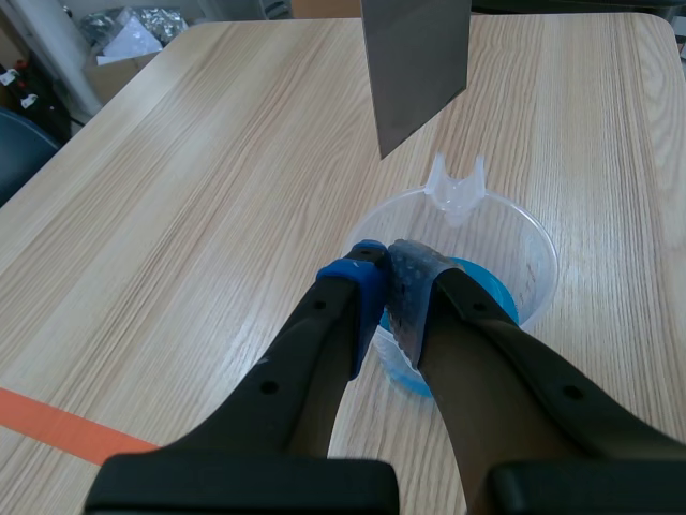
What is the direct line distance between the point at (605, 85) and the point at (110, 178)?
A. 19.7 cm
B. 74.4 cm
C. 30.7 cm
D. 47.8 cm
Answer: D
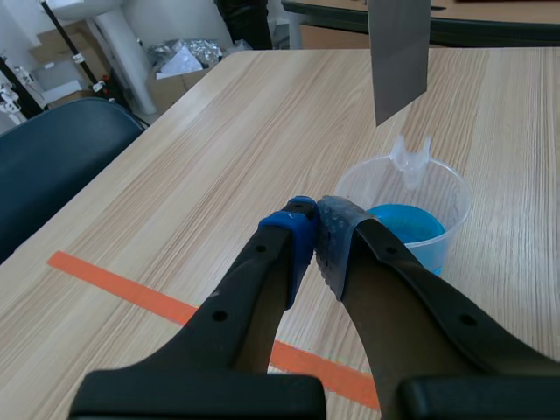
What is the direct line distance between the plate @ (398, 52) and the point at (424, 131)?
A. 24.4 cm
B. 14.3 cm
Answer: A
